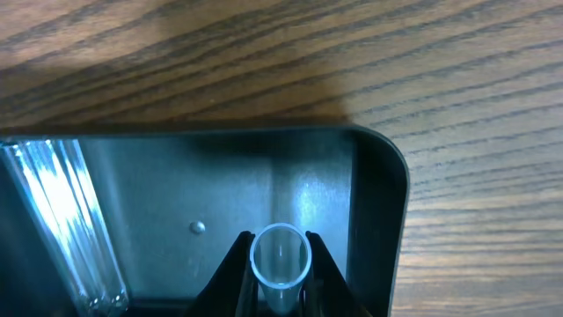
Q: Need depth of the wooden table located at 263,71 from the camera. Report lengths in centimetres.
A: 12.3
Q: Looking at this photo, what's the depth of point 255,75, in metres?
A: 0.124
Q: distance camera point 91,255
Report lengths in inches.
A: 6.2
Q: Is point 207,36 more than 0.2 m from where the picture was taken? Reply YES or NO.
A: NO
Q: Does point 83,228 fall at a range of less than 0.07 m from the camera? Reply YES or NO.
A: NO
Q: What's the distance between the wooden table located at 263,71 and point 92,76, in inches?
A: 3.0
